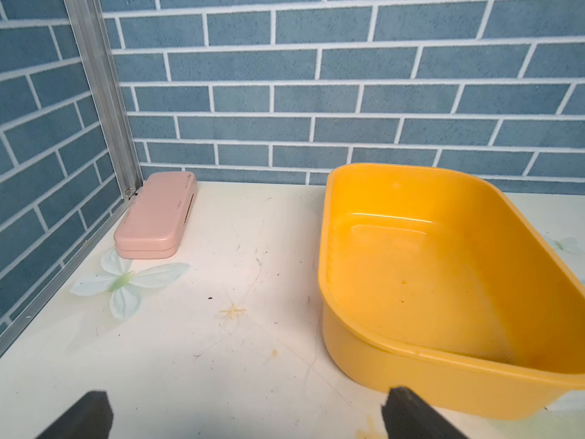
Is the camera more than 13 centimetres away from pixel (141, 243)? Yes.
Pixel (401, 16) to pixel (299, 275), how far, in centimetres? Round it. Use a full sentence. The Euclidean distance from pixel (401, 16) to pixel (299, 275) measures 32 centimetres.
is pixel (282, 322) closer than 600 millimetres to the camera Yes.
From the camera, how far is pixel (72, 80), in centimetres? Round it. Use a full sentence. Looking through the camera, pixel (72, 80) is about 35 centimetres away.
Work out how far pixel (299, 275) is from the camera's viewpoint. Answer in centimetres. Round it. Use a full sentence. From where the picture was taken, pixel (299, 275) is about 30 centimetres away.
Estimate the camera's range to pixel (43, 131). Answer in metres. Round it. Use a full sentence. Pixel (43, 131) appears at a camera distance of 0.31 metres.
